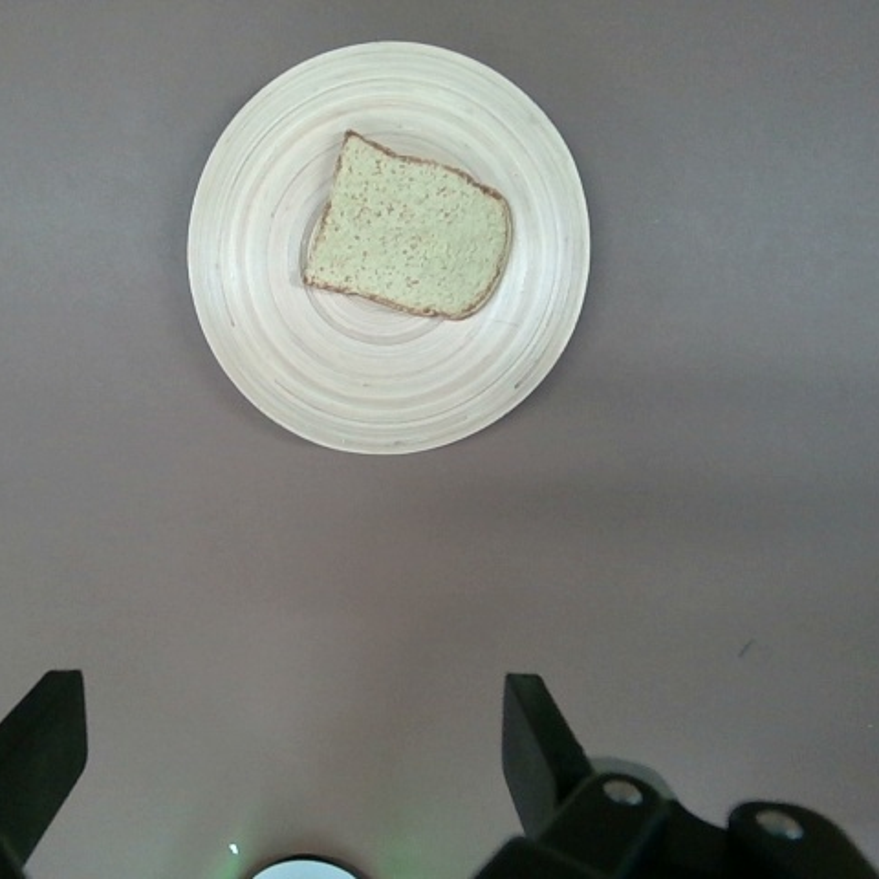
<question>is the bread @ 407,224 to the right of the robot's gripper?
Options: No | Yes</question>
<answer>Yes</answer>
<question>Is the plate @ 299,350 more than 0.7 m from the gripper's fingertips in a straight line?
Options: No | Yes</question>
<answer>No</answer>
